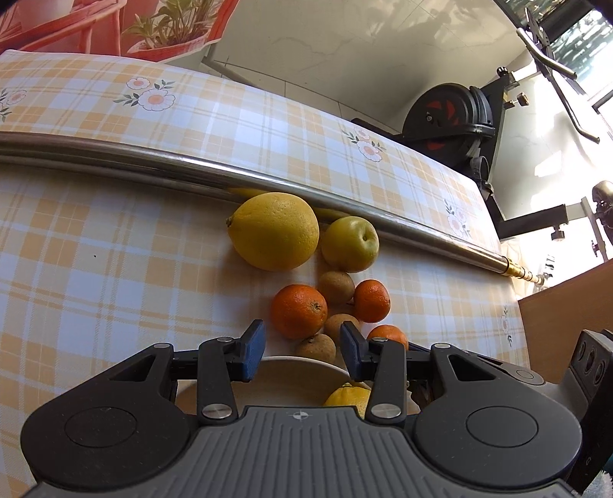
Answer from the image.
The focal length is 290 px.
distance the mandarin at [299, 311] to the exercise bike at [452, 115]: 1.196 m.
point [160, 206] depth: 0.196 m.
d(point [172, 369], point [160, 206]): 0.149 m.
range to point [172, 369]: 0.085 m.
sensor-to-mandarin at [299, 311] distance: 0.184 m.
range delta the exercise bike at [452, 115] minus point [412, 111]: -0.206 m.
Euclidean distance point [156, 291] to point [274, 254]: 0.084 m.
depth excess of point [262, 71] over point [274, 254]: 0.916 m.
